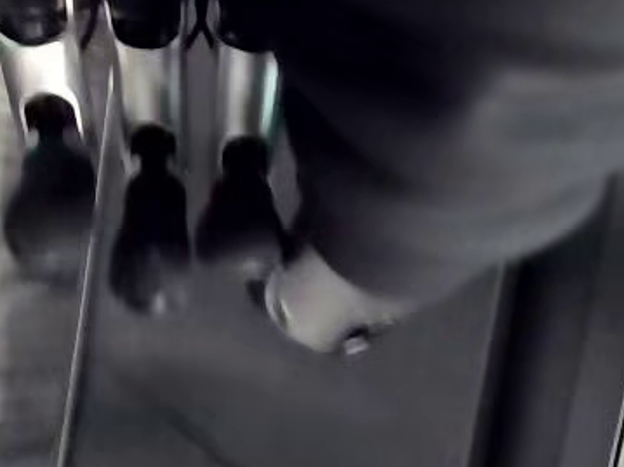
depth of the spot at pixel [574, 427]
Roughly 0.216 m.
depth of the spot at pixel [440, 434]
Roughly 0.252 m.
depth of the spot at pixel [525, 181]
Roughly 0.079 m.
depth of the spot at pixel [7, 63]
Roughly 0.097 m.
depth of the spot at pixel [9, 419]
Roughly 0.640 m.
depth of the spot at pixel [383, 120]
Roughly 0.068 m.
